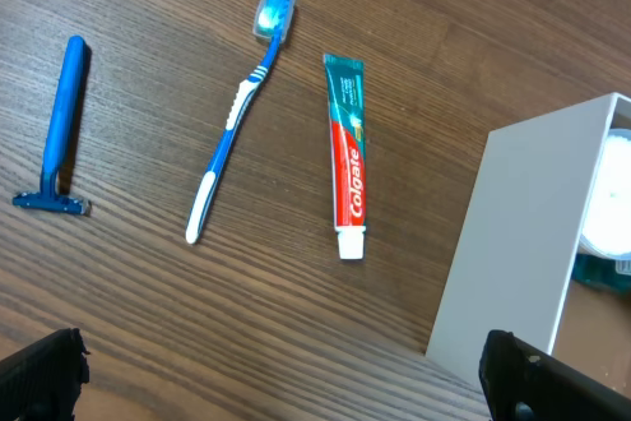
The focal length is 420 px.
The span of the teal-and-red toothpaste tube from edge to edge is 0.022 meters.
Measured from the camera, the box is 0.338 meters away.
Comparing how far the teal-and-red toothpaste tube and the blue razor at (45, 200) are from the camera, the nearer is the blue razor.
